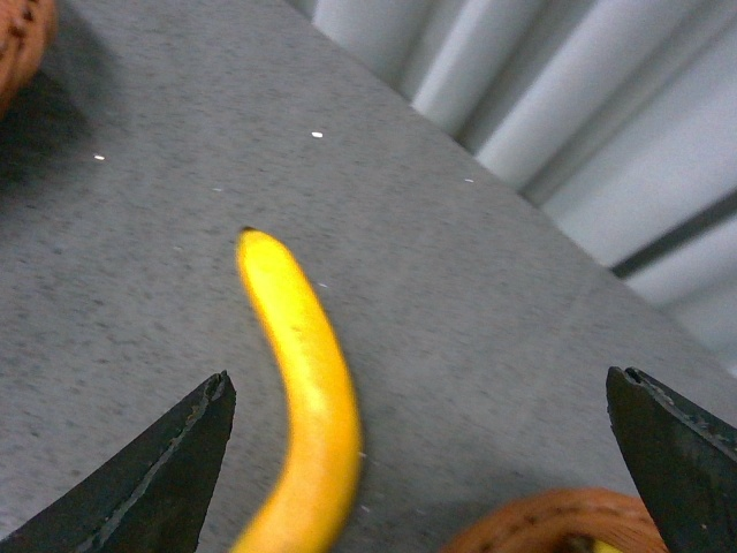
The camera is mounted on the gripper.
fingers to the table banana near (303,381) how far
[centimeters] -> 13.9 centimetres
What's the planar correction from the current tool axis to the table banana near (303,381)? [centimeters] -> left by 4.1 centimetres, then down by 8.9 centimetres
